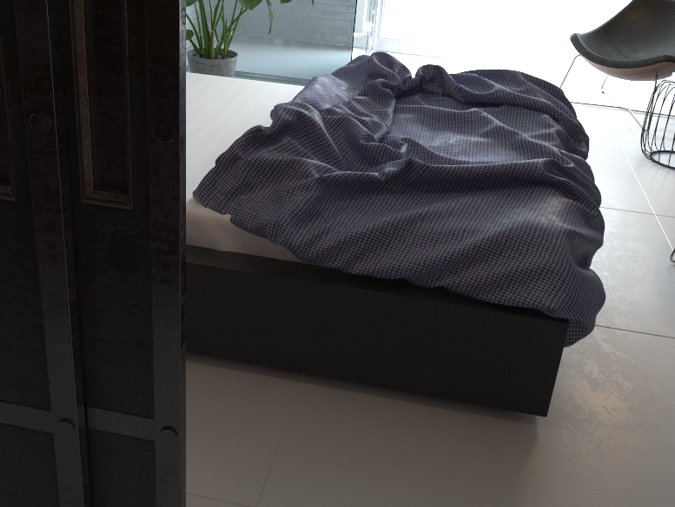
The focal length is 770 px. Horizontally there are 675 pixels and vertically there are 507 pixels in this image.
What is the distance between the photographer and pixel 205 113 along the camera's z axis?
296 cm

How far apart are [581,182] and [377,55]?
41.8 inches

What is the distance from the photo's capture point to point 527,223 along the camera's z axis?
81.4 inches

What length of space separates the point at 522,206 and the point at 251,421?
3.11 ft

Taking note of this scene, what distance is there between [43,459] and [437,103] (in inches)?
90.5

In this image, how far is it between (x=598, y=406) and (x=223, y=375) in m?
1.08

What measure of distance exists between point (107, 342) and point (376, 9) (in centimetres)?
546

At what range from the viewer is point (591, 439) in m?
2.12

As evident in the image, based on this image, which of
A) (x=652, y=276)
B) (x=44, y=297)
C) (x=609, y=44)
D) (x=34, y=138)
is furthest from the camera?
(x=609, y=44)

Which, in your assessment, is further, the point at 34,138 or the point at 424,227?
the point at 424,227

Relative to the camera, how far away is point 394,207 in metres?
2.20

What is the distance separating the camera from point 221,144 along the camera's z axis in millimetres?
2660

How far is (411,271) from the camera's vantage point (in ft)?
6.68

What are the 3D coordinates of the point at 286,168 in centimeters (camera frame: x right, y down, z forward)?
(-15, -24, 218)

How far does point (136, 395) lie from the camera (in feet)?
3.13

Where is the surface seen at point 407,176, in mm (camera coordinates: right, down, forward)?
(207, -229, 2266)

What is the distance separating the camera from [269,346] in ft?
7.18

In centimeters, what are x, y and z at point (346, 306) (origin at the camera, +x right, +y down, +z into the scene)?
(2, 14, 209)

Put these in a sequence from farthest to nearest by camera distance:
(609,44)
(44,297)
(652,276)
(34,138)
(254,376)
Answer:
(609,44), (652,276), (254,376), (44,297), (34,138)

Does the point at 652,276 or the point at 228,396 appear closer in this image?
the point at 228,396

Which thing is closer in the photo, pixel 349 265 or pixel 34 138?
pixel 34 138

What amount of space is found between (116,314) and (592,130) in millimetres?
4224

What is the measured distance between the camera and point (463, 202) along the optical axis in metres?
2.18
